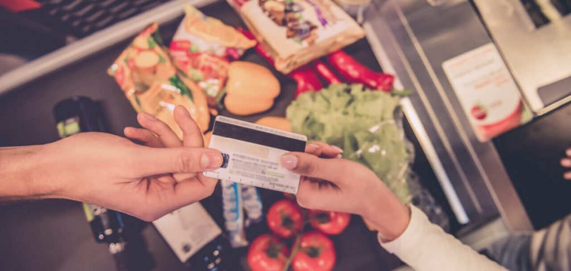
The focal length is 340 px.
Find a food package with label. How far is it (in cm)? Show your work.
Position in the image: (156, 81)
Edges: (126, 47), (202, 130)
Size in pixels = √((202 − 126)² + (130 − 47)²) = 113 px
Real size ≈ 15.0 cm
Depth = focal length × real size / size in pixels = 340 × 15.0 / 113 = 45.1 cm
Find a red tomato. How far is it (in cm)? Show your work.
Position in the image: (329, 221)
Edges: (309, 219), (348, 223)
Size in pixels = √((348 − 309)² + (223 − 219)²) = 39 px
Real size ≈ 5.6 cm
Depth = focal length × real size / size in pixels = 340 × 5.6 / 39 = 48.8 cm
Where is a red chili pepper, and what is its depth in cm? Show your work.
Position in the image: (359, 72)
Edges: (327, 56), (391, 88)
Size in pixels = √((391 − 327)² + (88 − 56)²) = 72 px
Real size ≈ 11.6 cm
Depth = focal length × real size / size in pixels = 340 × 11.6 / 72 = 54.8 cm
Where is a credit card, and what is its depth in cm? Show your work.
Position in the image: (255, 154)
Edges: (211, 138), (299, 176)
Size in pixels = √((299 − 211)² + (176 − 138)²) = 96 px
Real size ≈ 8.5 cm
Depth = focal length × real size / size in pixels = 340 × 8.5 / 96 = 30.1 cm
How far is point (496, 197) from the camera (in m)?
0.509
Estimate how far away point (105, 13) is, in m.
0.535
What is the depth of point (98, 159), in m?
0.319
